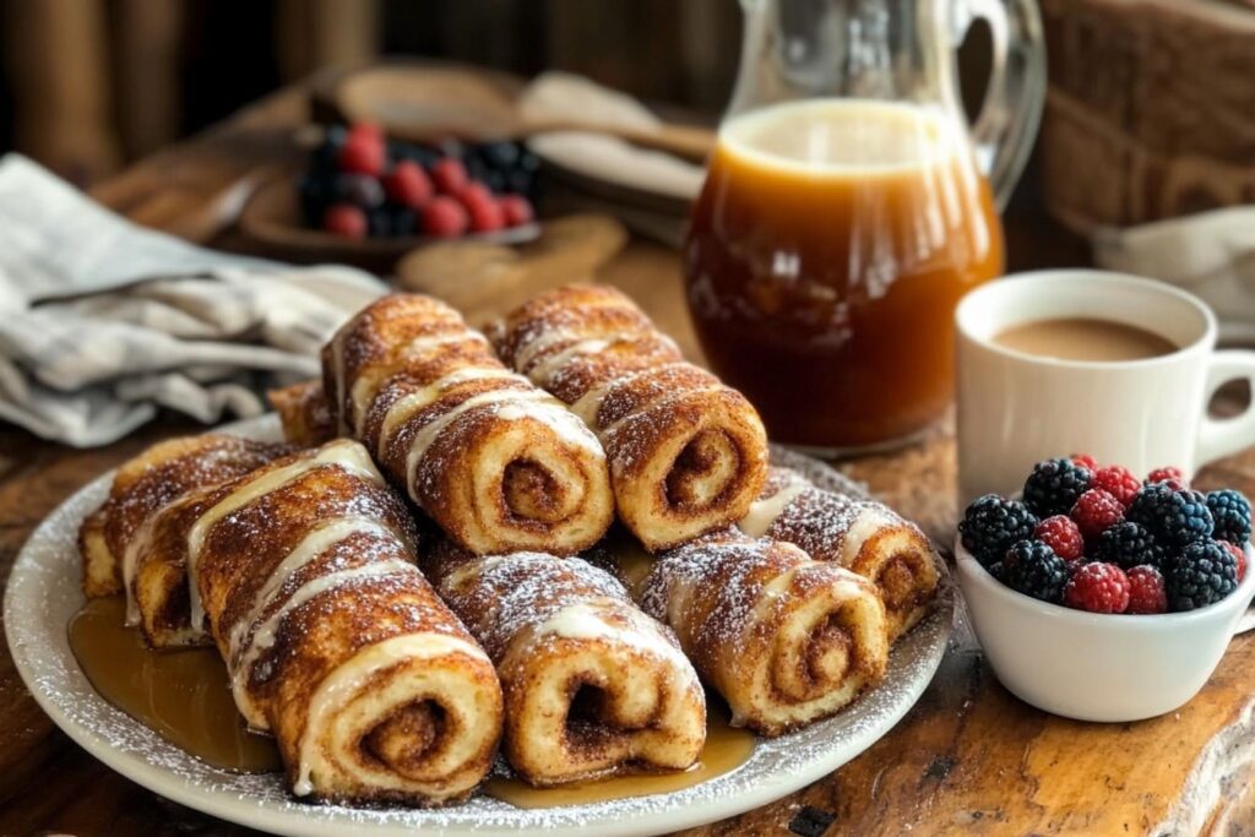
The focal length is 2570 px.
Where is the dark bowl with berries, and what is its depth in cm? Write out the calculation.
Position in the image: (394, 199)
Opposite edges: (240, 216), (536, 184)
Size in pixels = √((536 − 240)² + (216 − 184)²) = 298 px
Physical size ≈ 16.5 cm
Distance from the camera = focal length × physical size / size in pixels = 2570 × 16.5 / 298 = 142.3 cm
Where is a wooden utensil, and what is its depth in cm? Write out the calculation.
Position in the image: (472, 108)
Opposite edges: (318, 90), (713, 142)
Size in pixels = √((713 − 318)² + (142 − 90)²) = 398 px
Physical size ≈ 25.0 cm
Distance from the camera = focal length × physical size / size in pixels = 2570 × 25.0 / 398 = 161.4 cm
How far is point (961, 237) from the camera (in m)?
1.112
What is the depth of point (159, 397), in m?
1.186
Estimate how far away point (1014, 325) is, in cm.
106.9
